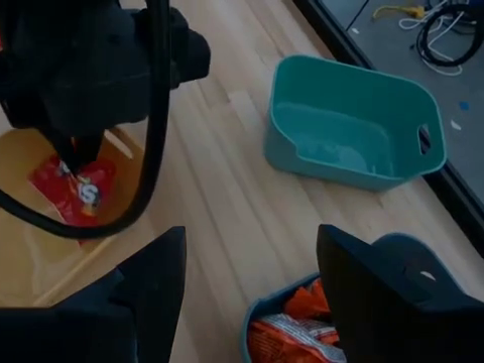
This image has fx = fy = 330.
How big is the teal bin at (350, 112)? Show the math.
Actual size ~ 16.1 cm
Opposite edges: (269, 107), (443, 146)
Size in the image = sqrt((443 - 269)**2 + (146 - 107)**2) = 178 px
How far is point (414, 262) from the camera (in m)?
0.240
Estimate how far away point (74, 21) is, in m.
0.140
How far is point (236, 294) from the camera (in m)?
0.258
